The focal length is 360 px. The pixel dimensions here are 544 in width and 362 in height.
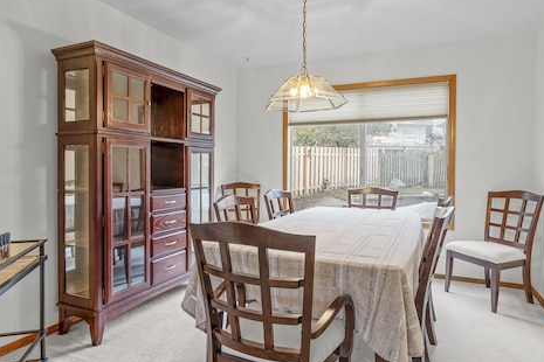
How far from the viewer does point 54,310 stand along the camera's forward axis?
2.69m

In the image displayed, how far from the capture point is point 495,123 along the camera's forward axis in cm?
365

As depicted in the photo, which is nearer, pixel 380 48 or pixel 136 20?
pixel 136 20

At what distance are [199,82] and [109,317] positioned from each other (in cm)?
212

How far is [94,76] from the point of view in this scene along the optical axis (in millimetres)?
2407

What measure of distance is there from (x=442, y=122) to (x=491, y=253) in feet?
5.26

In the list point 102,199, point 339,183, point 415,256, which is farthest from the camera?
point 339,183

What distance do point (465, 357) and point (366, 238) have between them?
3.62 feet

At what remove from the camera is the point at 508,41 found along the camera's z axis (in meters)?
3.55

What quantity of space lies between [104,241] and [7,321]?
0.75 m

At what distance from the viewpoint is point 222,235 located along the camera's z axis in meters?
1.33

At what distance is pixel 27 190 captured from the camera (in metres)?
2.47

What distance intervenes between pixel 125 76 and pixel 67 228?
118 cm

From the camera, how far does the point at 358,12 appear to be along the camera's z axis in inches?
120

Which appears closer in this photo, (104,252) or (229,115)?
(104,252)

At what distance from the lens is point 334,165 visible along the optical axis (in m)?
4.64

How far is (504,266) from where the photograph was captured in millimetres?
3007

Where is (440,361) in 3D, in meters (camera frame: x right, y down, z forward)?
(1.07, 1.14, 2.28)

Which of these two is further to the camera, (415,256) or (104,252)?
(104,252)

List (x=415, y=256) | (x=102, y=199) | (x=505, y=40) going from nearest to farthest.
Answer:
(x=415, y=256) < (x=102, y=199) < (x=505, y=40)

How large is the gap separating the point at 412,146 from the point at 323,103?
1.18m

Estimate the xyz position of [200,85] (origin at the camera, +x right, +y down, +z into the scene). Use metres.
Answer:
(-0.69, -0.93, 3.42)

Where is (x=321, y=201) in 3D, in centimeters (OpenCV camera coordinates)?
(66, 27, 476)
